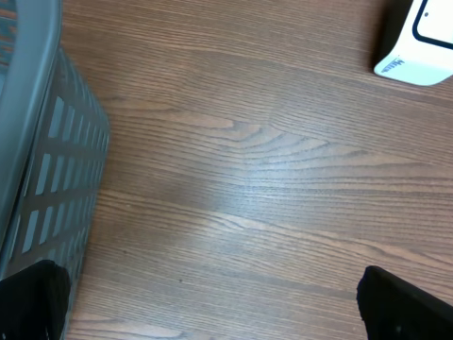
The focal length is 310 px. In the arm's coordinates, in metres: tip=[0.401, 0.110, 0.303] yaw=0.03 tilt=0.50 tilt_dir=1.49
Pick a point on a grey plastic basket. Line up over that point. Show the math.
Grey plastic basket: at (8, 121)
Going straight down, the gripper lands at: (194, 207)
Error right in the image ≈ -0.074 m
Error up in the image ≈ 0.053 m
Image right, in the arm's axes = (cos(yaw), sin(yaw)) = (cos(0.03), sin(0.03)) = (1.000, 0.030)
Image up, in the arm's axes = (-sin(yaw), cos(yaw)) = (-0.030, 1.000)
Move = error right × image right + error up × image up = -0.074 × (1.000, 0.030) + 0.053 × (-0.030, 1.000) = (-0.076, 0.051) m
Target = tip + move = (0.401, 0.110) + (-0.076, 0.051) = (0.325, 0.161) m
Length of the move = √((-0.076)² + 0.051²) = 0.092 m
Already lined up (within 0.02 m)? 0.092 ≥ 0.02, so no
